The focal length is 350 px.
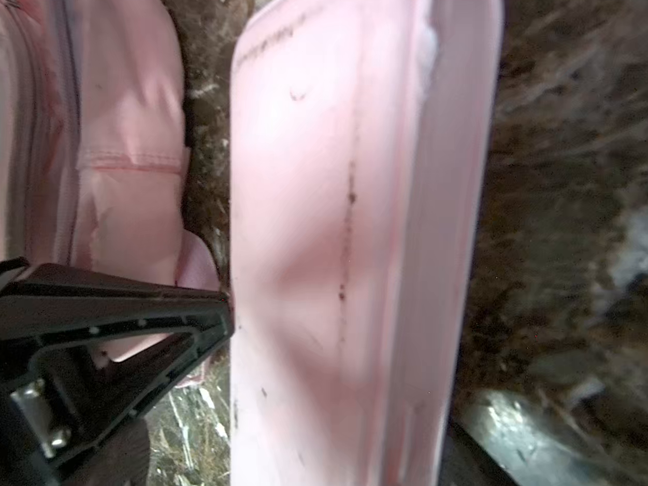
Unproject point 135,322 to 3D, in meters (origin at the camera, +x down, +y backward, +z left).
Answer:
(0.027, -0.120, 0.069)

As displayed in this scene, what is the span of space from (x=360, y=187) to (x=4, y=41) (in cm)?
22.5

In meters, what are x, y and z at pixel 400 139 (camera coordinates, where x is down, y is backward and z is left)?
(-0.017, -0.065, -0.013)

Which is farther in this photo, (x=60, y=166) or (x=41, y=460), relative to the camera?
(x=60, y=166)

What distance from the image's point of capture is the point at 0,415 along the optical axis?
0.097 meters

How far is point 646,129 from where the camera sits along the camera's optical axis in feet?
0.287

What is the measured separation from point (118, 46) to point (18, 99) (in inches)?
2.48

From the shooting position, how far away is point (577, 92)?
3.67 inches

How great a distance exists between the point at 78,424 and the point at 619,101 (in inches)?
7.20

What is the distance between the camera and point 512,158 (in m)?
0.103

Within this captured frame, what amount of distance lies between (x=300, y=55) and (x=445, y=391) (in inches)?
3.29

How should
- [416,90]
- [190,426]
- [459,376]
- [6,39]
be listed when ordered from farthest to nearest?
[190,426], [6,39], [459,376], [416,90]

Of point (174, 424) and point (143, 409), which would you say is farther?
point (174, 424)

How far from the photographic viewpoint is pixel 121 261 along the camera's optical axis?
0.505 ft

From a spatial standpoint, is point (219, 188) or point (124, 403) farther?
point (219, 188)

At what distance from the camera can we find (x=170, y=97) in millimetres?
171

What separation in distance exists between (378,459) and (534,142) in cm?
8.5

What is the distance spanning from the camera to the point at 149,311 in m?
0.120

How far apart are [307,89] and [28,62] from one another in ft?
0.608

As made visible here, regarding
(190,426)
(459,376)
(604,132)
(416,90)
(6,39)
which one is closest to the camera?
(416,90)

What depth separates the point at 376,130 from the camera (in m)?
0.067

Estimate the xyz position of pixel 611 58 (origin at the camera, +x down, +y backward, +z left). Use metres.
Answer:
(-0.040, -0.089, -0.066)

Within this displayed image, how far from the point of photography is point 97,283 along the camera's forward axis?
0.127 meters
